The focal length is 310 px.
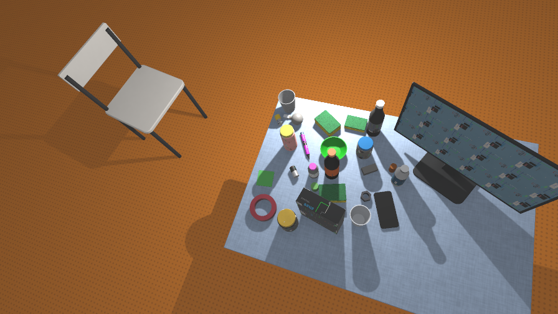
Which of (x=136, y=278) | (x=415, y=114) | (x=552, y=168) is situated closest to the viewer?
(x=552, y=168)

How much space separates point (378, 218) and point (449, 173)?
0.345 m

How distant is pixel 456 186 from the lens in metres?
1.237

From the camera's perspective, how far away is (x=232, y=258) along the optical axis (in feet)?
6.739

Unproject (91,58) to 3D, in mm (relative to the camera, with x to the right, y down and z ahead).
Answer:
(-1138, -596, 1885)

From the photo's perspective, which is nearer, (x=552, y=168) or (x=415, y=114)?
(x=552, y=168)

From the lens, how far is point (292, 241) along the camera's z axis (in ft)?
4.147

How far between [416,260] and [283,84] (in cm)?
174.5

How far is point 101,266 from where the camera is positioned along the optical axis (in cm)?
217.4

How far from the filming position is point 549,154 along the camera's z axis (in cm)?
199.4

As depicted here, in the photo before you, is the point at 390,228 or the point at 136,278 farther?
the point at 136,278

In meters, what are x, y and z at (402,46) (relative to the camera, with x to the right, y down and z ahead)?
(0.992, -0.887, 2.488)

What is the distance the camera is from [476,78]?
7.481 ft

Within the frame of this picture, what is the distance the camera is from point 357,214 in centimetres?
126.1

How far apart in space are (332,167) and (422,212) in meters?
0.402

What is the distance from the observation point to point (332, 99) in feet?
7.880

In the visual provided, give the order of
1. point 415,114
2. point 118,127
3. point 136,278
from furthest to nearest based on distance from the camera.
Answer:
point 118,127 > point 136,278 > point 415,114

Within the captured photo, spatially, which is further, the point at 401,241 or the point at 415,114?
the point at 401,241

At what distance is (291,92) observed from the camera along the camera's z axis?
143.4 cm

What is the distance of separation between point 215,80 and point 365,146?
1.764 m

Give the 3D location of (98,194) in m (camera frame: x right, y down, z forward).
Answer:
(-1.402, 0.287, 2.403)

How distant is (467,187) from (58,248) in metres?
2.651

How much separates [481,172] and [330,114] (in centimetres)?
63.1
